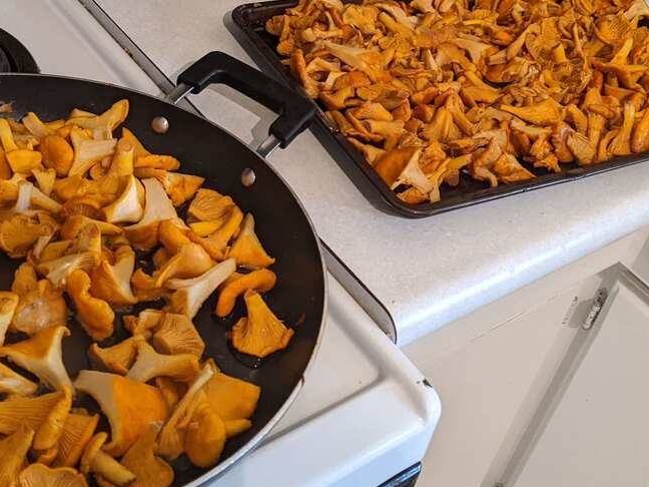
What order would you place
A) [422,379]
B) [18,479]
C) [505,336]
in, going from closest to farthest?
[18,479], [422,379], [505,336]

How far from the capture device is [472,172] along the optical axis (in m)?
0.70

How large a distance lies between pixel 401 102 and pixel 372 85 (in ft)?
0.11

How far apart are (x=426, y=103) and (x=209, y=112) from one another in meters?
0.18

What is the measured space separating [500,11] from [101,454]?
61 cm

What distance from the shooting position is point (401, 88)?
2.51 ft

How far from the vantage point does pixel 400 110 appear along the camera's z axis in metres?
0.74

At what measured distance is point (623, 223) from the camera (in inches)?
28.7

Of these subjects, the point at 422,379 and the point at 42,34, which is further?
the point at 42,34

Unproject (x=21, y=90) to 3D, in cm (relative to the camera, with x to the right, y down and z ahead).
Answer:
(-22, -11, 65)

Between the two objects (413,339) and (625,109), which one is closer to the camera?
(413,339)

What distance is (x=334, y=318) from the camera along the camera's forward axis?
598 millimetres

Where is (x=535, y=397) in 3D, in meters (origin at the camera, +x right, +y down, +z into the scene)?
(0.25, 0.18, 1.09)

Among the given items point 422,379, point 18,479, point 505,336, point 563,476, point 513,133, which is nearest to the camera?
point 18,479

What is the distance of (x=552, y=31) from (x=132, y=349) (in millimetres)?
545

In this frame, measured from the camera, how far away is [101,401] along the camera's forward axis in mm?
484

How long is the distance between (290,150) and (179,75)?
0.34 ft

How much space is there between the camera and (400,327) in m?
0.60

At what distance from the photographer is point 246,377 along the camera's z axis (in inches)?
21.3

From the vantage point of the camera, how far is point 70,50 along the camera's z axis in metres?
0.76

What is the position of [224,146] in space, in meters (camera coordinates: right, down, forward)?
(-0.07, -0.07, 0.64)

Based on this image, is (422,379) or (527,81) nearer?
(422,379)
